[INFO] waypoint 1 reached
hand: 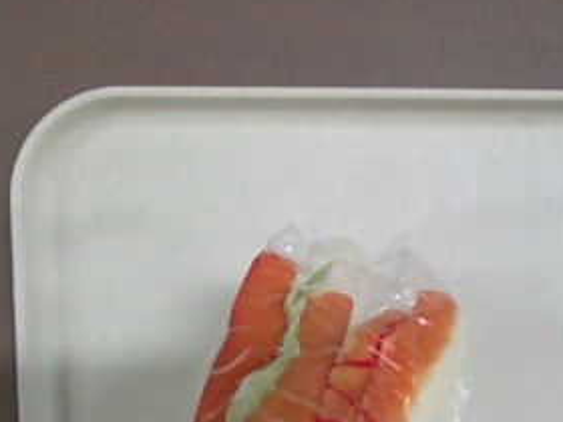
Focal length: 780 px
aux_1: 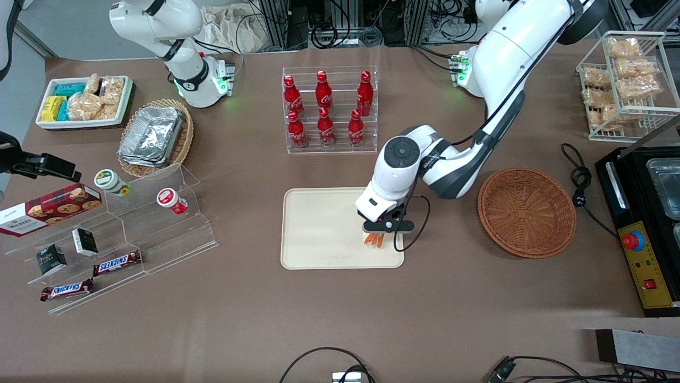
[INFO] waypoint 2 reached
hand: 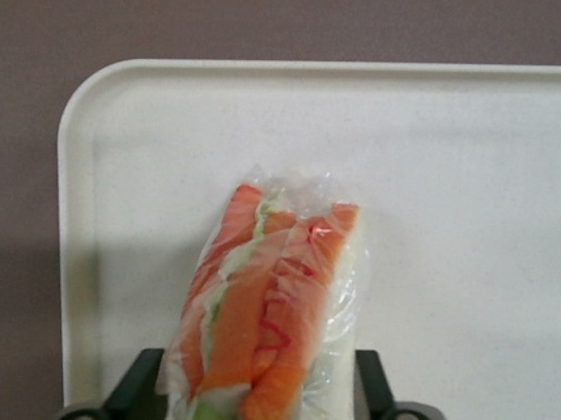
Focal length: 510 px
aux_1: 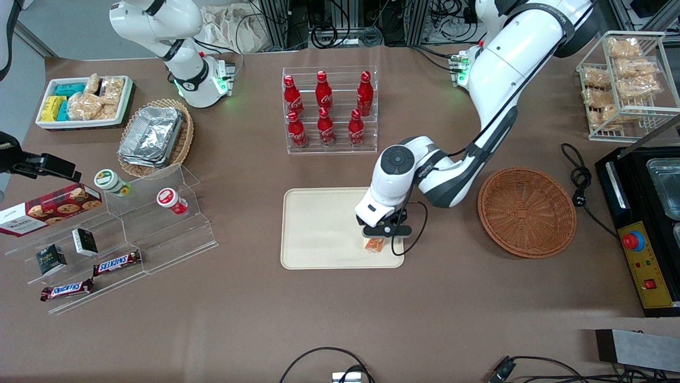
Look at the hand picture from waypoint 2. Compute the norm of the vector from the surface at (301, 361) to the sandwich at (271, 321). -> 0.6 inches
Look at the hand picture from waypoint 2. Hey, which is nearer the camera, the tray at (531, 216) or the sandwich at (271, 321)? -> The sandwich
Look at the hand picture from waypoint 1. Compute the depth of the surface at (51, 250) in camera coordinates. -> 10.0 inches
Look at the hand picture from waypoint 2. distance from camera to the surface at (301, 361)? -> 4.9 inches
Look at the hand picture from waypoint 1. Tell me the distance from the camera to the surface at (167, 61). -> 10.3 inches
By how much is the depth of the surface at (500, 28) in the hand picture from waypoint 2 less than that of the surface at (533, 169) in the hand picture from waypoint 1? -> 1.4 inches
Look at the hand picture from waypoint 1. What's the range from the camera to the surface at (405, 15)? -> 10.3 inches
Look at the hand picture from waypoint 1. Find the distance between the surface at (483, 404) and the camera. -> 9.8 inches
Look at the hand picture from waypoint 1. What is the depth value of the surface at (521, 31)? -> 10.3 inches
